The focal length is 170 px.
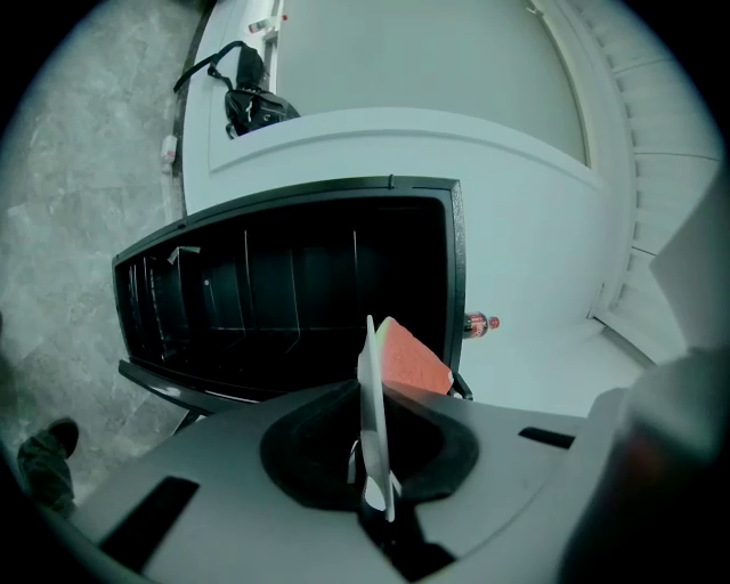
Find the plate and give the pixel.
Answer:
(373, 423)

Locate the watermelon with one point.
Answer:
(407, 359)

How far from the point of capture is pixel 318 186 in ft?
0.809

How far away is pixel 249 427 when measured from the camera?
0.045m

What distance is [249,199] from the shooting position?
249 millimetres

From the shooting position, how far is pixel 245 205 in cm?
25.1

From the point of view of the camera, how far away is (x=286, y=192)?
0.814 feet

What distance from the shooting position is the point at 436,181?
0.241 metres

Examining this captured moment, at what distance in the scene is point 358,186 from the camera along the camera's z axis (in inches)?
9.70
